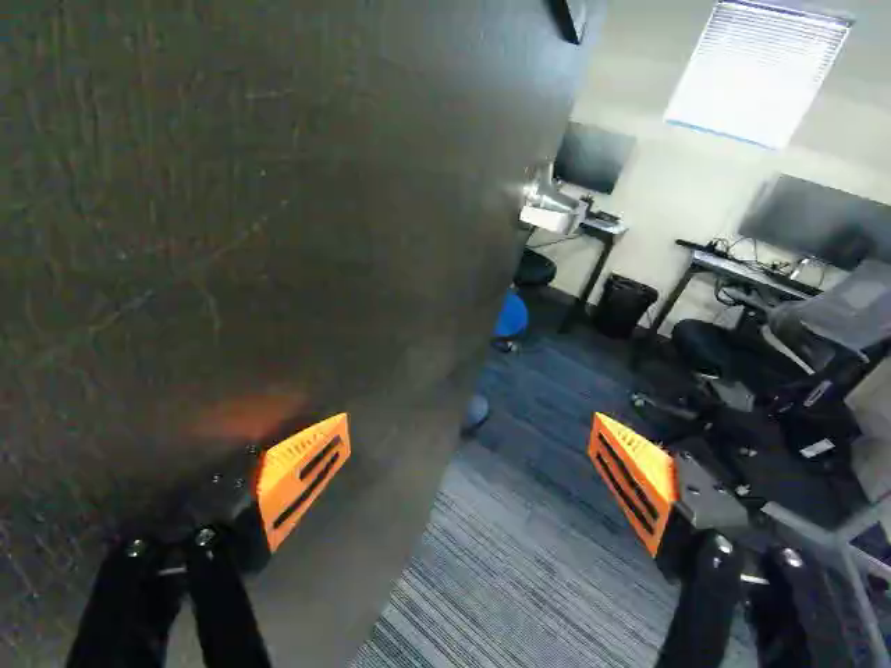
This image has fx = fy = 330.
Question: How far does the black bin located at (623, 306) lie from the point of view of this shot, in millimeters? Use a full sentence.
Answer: From the lens, the black bin located at (623, 306) is about 2451 mm away.

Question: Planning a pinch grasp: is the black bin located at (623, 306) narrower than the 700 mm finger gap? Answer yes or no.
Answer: Yes.

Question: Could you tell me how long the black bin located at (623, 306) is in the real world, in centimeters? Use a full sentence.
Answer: Judging from the image, the black bin located at (623, 306) is about 45.0 cm long.

